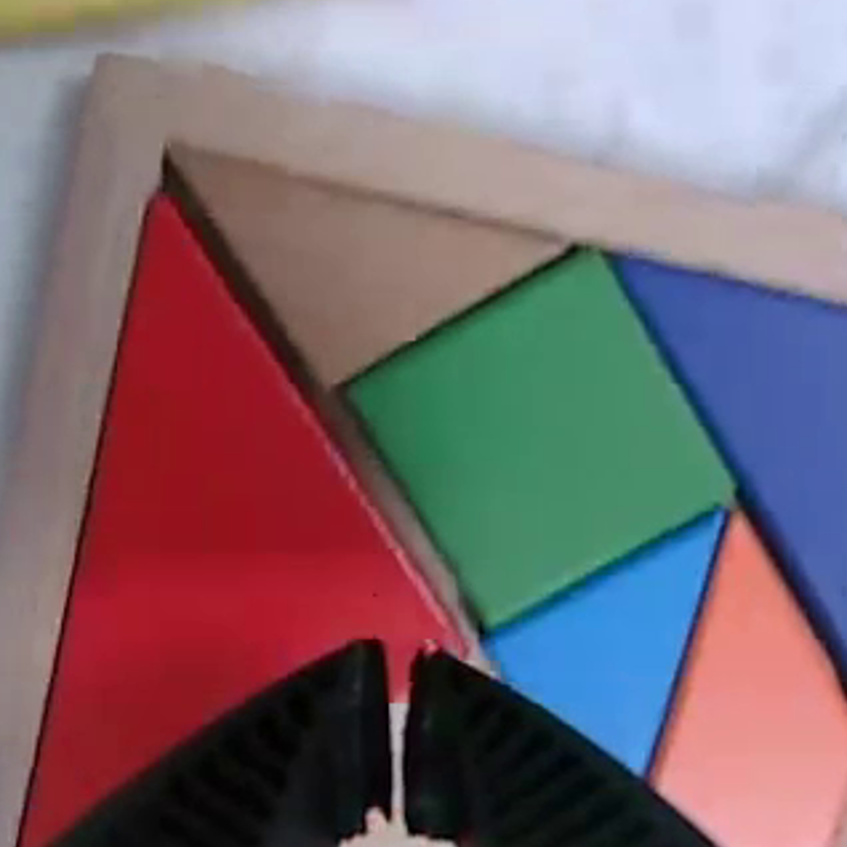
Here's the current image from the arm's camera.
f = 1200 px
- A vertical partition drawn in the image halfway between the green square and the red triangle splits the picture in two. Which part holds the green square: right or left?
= right
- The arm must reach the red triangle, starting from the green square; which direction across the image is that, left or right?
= left
